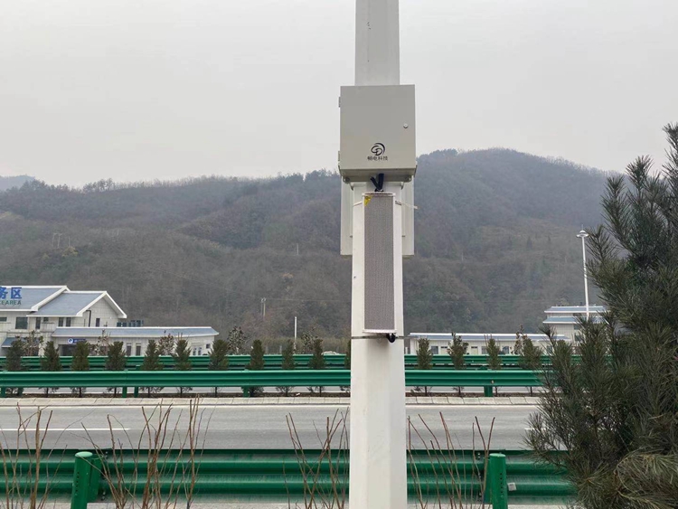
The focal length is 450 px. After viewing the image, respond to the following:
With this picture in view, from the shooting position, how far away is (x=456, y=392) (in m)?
12.6

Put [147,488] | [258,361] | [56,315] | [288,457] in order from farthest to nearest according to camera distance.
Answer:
[56,315], [258,361], [288,457], [147,488]

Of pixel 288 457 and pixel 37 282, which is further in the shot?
pixel 37 282

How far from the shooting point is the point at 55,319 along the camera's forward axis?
36688 mm

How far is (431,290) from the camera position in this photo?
246 feet

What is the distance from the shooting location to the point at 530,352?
2377mm

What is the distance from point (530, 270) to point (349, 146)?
8461 cm

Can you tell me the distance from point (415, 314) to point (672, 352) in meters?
69.9

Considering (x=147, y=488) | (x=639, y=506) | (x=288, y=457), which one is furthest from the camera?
(x=288, y=457)

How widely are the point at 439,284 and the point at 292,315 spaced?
25.3 metres

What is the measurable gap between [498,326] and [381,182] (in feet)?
236

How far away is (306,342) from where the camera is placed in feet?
86.7

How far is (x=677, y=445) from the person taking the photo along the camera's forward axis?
1.55m

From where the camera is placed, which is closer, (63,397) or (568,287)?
(63,397)

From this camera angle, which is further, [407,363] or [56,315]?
[56,315]

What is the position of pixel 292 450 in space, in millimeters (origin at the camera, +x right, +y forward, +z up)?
(-370, 3586, -1558)

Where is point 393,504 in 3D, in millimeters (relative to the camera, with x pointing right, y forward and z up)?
(226, 1864, -1034)

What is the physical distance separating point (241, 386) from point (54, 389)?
626 centimetres

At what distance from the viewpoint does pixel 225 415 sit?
9594 mm

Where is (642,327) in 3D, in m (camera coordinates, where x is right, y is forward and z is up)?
(1.21, 1.80, -0.29)

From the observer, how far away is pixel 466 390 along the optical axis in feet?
44.5

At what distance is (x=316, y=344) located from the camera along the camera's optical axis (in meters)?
15.0

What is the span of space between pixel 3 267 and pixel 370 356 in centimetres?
9684
